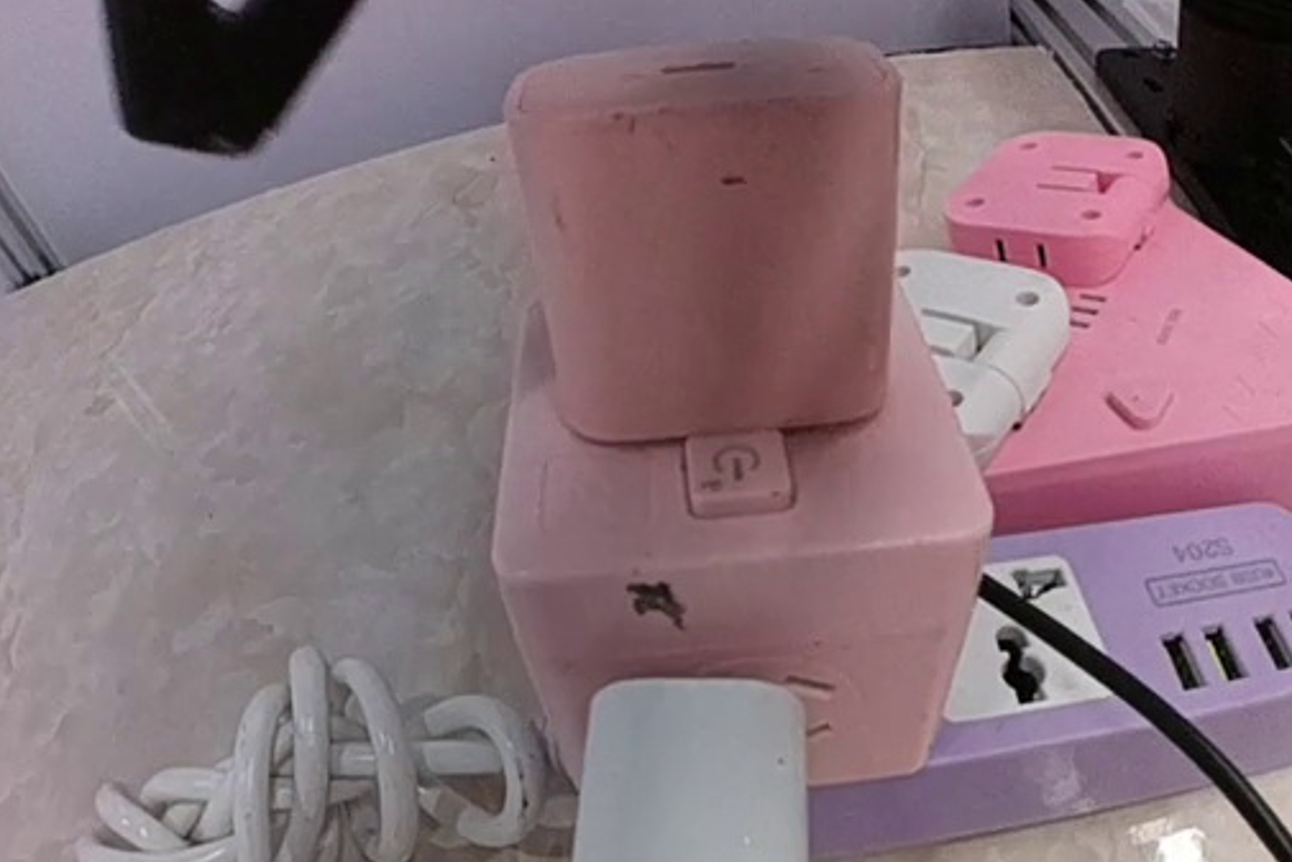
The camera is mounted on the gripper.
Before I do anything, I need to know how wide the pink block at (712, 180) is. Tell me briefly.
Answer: The pink block at (712, 180) has a width of 39mm.
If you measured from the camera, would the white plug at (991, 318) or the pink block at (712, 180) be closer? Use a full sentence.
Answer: Checking the white plug at (991, 318) against the pink block at (712, 180), the one with less depth is the pink block.
